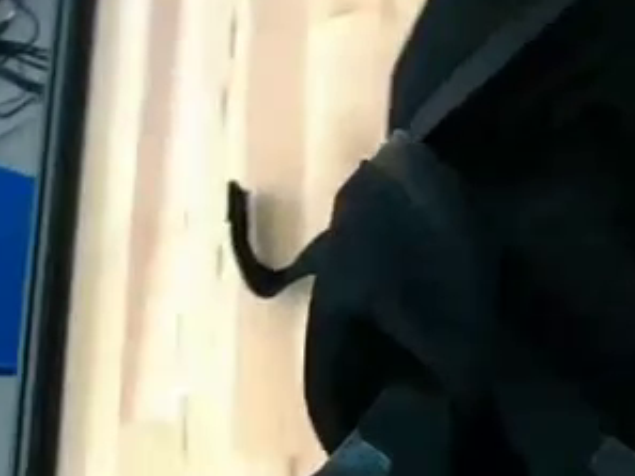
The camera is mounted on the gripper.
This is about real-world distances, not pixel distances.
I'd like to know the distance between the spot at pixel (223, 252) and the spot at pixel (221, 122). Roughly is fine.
roughly 8 centimetres
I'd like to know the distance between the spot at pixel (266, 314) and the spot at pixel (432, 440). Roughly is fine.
roughly 30 centimetres
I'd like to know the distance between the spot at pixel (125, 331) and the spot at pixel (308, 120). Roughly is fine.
roughly 17 centimetres
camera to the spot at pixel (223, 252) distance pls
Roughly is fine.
roughly 39 centimetres
